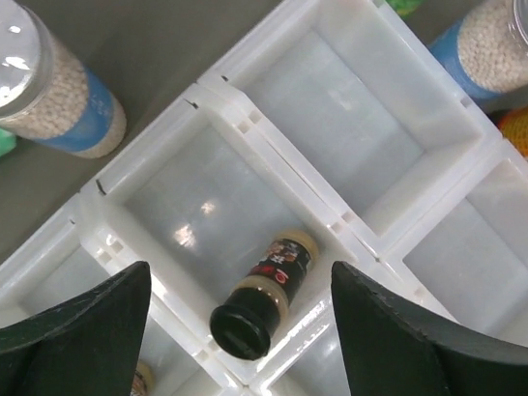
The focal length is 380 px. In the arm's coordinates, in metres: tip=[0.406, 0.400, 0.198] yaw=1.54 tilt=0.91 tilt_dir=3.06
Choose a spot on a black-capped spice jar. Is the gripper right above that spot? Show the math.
Black-capped spice jar: at (245, 323)
Going straight down, the gripper lands at: (230, 247)
Error right in the picture ~ 0.006 m
Error up in the picture ~ -0.040 m
Picture right, in the arm's axes = (cos(yaw), sin(yaw)) = (cos(1.54), sin(1.54)) = (0.031, 1.000)
Picture up, in the arm's axes = (-sin(yaw), cos(yaw)) = (-1.000, 0.031)
Move = error right * picture right + error up * picture up = 0.006 * (0.031, 1.000) + (-0.040) * (-1.000, 0.031) = (0.040, 0.005) m
Target = tip + move = (0.406, 0.400) + (0.040, 0.005) = (0.446, 0.405) m
Length of the move = sqrt(0.040**2 + 0.005**2) = 0.040 m
Lined up (within 0.02 m)? 0.040 >= 0.02, so no
